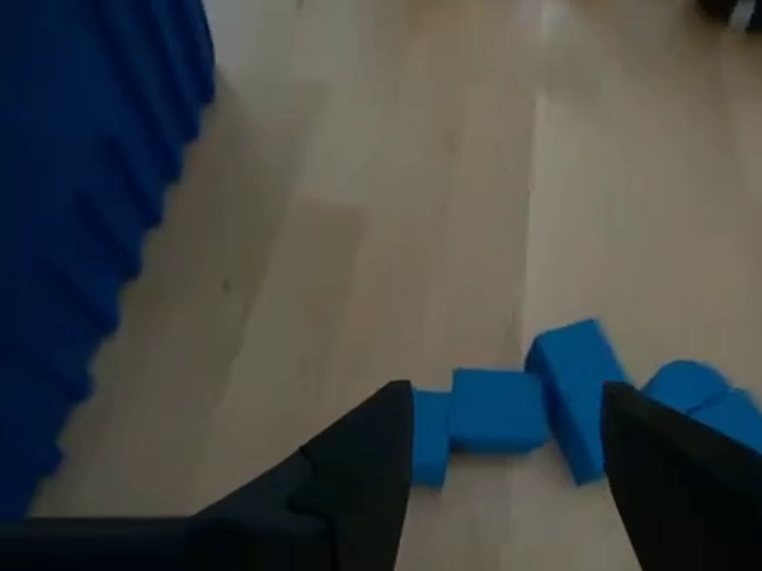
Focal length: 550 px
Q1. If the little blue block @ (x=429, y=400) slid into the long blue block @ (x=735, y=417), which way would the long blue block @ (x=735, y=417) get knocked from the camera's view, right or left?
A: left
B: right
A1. B

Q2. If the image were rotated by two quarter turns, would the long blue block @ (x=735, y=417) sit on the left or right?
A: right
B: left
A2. B

